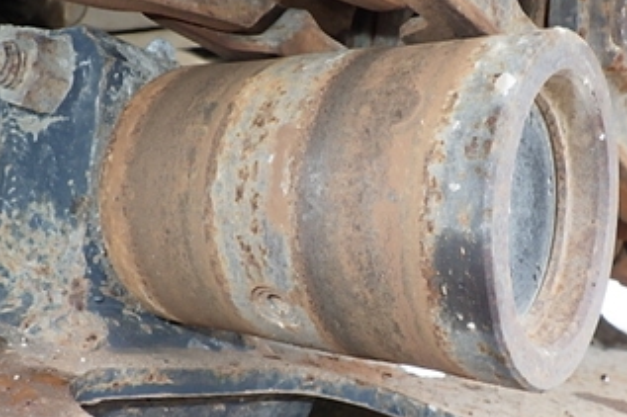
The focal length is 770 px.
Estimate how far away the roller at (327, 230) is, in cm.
30.2
